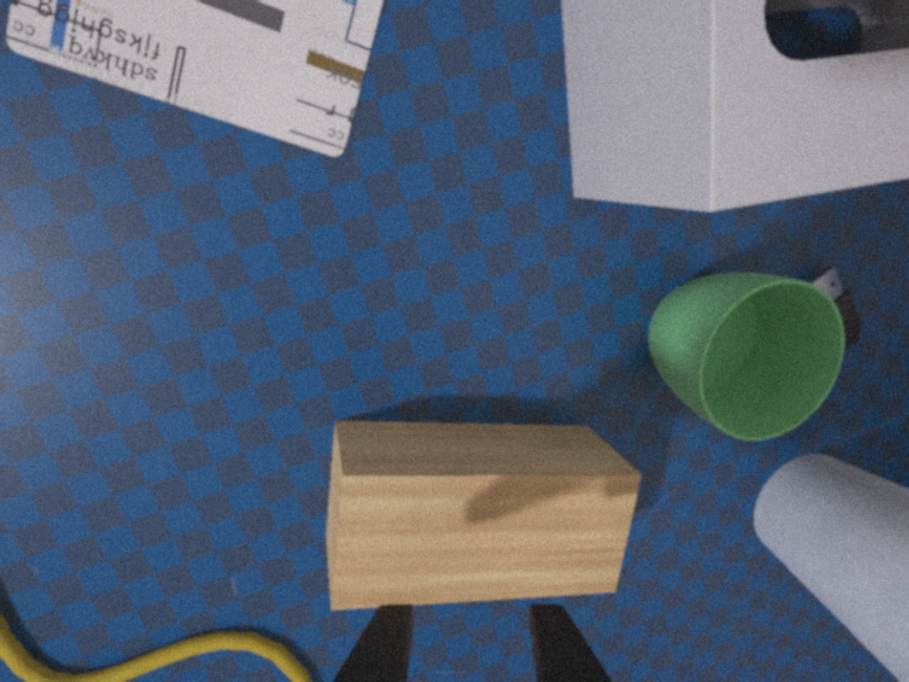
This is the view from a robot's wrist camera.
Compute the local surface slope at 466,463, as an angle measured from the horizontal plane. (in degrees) About 90 degrees.
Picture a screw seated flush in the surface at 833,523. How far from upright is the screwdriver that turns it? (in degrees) About 84 degrees.
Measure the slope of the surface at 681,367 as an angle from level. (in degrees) About 87 degrees.
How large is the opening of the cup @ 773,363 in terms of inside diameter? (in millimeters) About 50 mm.
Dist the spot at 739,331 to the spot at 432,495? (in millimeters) About 129 mm.
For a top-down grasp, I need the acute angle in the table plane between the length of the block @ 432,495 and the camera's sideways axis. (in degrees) About 7 degrees.
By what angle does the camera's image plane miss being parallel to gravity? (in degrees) About 69 degrees.
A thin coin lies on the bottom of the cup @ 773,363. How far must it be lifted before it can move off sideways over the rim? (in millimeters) About 33 mm.
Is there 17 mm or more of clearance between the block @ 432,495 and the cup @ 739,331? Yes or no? Yes.
